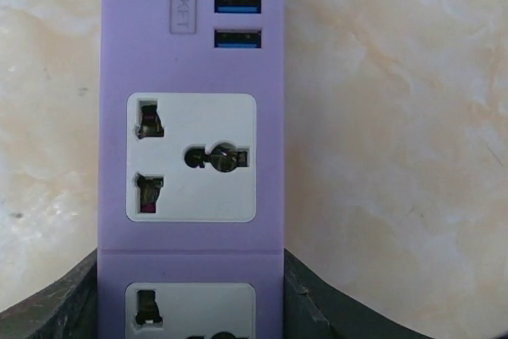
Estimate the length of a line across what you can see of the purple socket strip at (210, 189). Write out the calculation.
Actual size ≈ 4.6 cm
Opposite edges: (99, 188), (282, 190)
Apparent size = √((282 - 99)² + (190 - 188)²) = 183 px
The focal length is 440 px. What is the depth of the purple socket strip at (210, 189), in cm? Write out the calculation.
Depth = focal length · actual size / apparent size = 440 · 4.6 / 183 = 11.1 cm
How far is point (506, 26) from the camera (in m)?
0.17
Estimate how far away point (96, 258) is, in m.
0.11
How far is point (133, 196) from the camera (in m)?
0.11
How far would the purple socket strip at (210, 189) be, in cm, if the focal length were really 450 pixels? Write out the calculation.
Depth = focal length · actual size / apparent size = 450 · 4.6 / 183 = 11.3 cm
